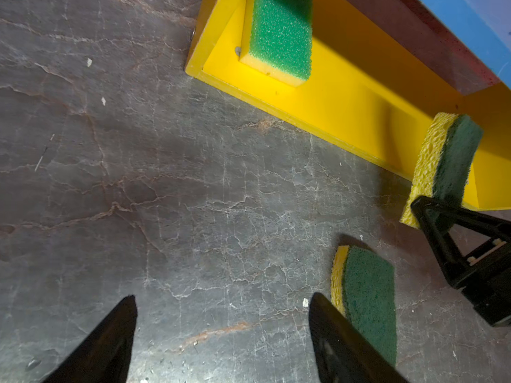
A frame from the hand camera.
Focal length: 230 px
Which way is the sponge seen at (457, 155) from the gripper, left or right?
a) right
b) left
a) right
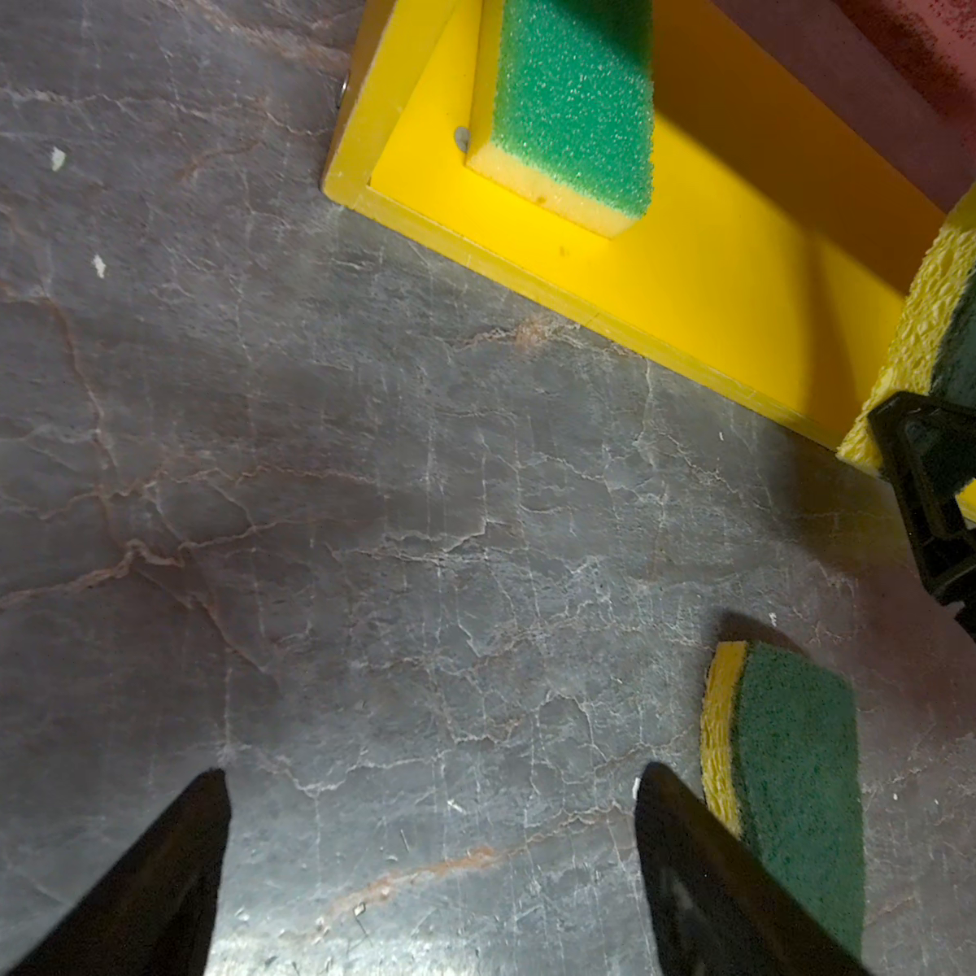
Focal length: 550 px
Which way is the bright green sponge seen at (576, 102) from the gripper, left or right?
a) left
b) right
b) right
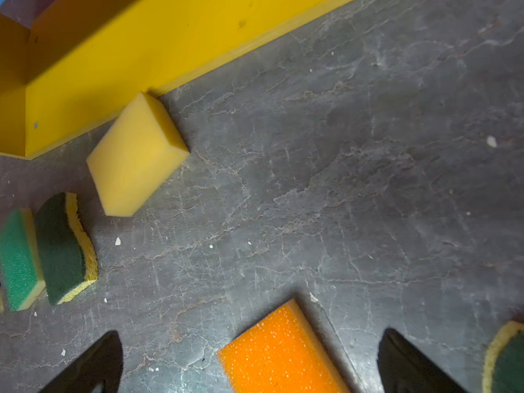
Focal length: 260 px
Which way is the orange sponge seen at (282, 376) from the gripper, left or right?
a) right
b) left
a) right
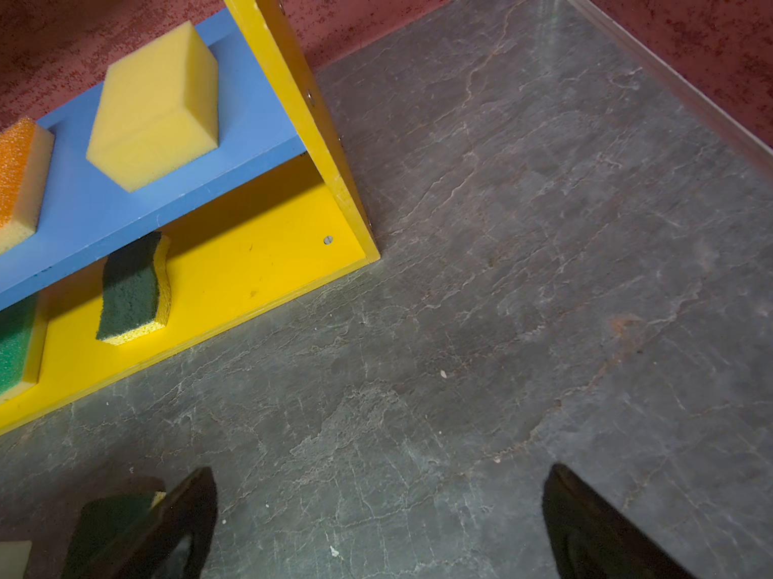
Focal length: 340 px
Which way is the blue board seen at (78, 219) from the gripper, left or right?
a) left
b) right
a) left
